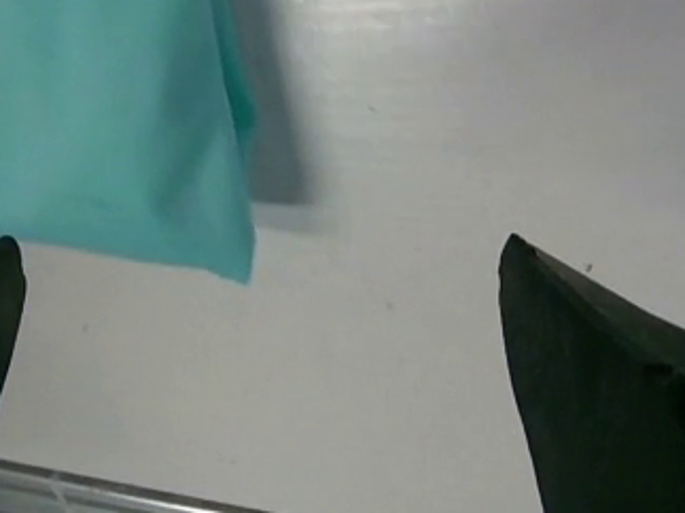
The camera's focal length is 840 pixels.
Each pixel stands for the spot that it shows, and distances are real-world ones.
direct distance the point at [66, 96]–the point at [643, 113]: 164 mm
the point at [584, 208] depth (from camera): 256 mm
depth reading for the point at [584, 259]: 268 mm
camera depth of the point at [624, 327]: 105 mm
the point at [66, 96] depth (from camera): 238 mm
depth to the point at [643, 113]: 231 mm
